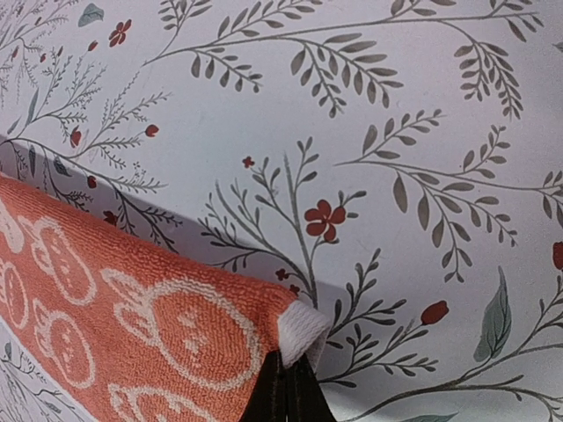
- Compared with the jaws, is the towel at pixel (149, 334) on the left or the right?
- Left
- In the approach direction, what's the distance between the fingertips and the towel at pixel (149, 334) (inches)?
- ~0.5in
